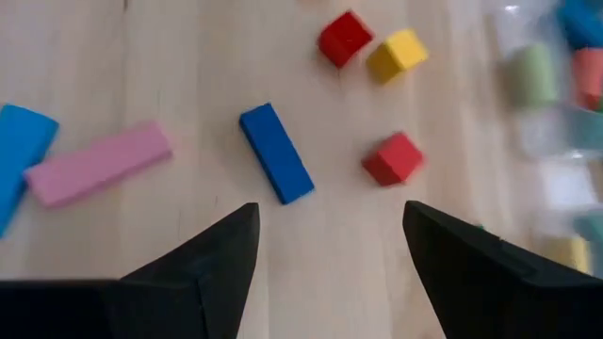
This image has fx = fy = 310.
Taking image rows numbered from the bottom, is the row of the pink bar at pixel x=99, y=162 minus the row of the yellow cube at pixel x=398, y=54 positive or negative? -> negative
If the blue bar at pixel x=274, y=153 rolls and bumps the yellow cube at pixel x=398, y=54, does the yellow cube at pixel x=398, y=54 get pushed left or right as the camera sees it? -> right
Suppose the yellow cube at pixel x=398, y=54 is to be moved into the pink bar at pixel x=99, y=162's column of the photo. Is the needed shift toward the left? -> yes
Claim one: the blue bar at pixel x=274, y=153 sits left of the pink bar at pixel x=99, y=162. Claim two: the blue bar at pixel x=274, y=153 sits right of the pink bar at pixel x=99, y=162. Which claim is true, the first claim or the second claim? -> the second claim
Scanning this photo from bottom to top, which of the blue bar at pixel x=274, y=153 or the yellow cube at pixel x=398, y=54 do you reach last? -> the yellow cube
